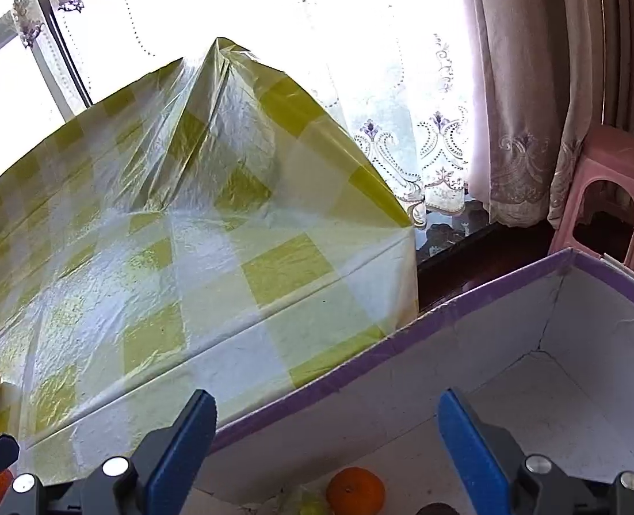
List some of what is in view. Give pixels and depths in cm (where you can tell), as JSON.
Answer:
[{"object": "purple-rimmed white box", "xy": [617, 293], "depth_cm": 16.6}, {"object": "pink stool", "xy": [617, 190]}]

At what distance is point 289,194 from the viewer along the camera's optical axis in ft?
0.97

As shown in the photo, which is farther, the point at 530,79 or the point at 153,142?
the point at 530,79

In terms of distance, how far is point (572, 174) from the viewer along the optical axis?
801 millimetres

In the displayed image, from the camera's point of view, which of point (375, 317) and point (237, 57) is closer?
point (375, 317)

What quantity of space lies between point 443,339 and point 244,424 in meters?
0.12

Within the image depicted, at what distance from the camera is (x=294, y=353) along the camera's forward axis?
0.20 meters

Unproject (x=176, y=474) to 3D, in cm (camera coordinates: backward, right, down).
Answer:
(-7.2, -3.7, 5.4)

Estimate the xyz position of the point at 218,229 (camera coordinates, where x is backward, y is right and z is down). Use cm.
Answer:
(-32.4, -9.2, -2.7)

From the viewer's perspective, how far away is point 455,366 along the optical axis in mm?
218

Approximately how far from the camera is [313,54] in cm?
71.8

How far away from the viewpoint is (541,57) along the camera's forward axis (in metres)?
0.64

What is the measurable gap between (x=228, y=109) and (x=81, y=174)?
376 millimetres

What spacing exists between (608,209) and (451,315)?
1.42 m

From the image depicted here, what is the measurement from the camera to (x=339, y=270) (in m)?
0.24

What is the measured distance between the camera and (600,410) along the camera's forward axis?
19.4 centimetres

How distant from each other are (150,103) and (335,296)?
0.54 meters

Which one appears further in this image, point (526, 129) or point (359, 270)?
point (526, 129)
